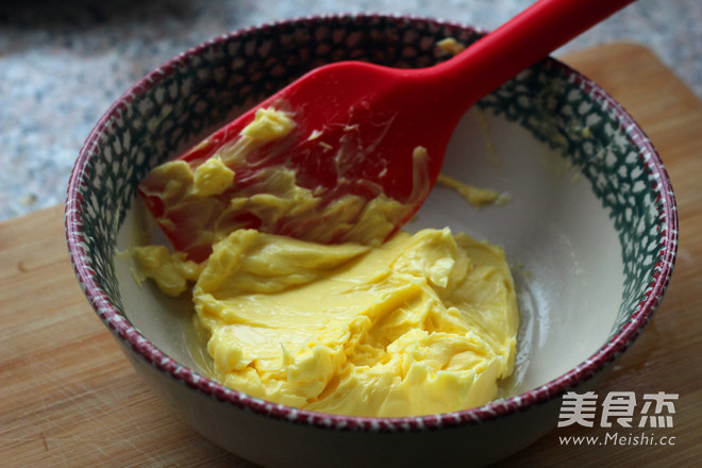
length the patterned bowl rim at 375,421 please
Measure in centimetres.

Approx. 15.5 cm.

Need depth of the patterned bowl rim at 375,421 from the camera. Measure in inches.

Approx. 11.0 in.

